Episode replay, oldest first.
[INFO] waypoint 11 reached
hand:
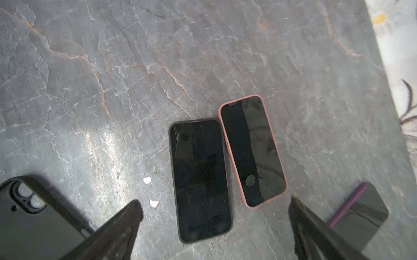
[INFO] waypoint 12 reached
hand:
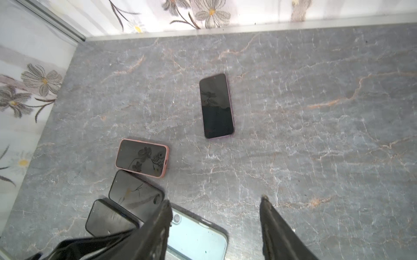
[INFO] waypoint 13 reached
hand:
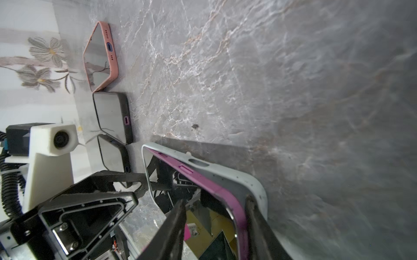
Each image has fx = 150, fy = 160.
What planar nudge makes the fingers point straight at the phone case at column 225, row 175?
Right: 0.9 centimetres, up: 1.5 centimetres.

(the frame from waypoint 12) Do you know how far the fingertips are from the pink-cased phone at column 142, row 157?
33.1 centimetres.

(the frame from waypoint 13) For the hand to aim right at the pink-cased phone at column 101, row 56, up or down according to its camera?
Up.

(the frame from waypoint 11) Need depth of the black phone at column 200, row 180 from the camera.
20.0 centimetres.

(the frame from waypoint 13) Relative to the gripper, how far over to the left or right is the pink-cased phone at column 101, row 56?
Left: 16.7 centimetres.

